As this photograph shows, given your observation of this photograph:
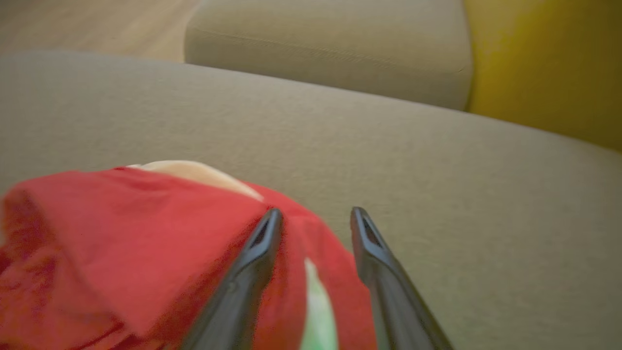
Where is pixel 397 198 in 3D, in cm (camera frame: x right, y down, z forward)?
(8.0, 2.4, 22.3)

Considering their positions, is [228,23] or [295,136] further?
[228,23]

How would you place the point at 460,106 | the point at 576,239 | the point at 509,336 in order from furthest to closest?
the point at 460,106, the point at 576,239, the point at 509,336

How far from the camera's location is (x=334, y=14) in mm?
496

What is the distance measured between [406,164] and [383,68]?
0.256 meters

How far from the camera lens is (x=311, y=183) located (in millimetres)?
230

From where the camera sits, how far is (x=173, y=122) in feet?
0.859

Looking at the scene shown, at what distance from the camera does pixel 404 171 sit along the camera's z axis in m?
0.243

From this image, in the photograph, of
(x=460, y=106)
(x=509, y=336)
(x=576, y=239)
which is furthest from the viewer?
(x=460, y=106)

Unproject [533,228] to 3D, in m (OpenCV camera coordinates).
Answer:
(0.199, 0.050, 0.209)

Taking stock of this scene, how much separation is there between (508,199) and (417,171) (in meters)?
0.087

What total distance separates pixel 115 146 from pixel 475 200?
36.1cm

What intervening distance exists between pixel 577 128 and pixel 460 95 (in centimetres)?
16.5

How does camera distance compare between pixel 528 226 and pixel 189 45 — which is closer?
pixel 528 226

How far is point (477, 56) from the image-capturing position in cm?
43.1

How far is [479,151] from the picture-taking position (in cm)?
26.0

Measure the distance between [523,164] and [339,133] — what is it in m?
0.200

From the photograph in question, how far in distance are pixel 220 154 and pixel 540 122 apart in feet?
1.456

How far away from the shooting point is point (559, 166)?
9.93 inches

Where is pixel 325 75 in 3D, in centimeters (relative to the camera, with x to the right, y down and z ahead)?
(2.7, -18.3, 45.1)

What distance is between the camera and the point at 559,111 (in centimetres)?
32.1

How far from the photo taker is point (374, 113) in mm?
291

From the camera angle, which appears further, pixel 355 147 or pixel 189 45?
pixel 189 45
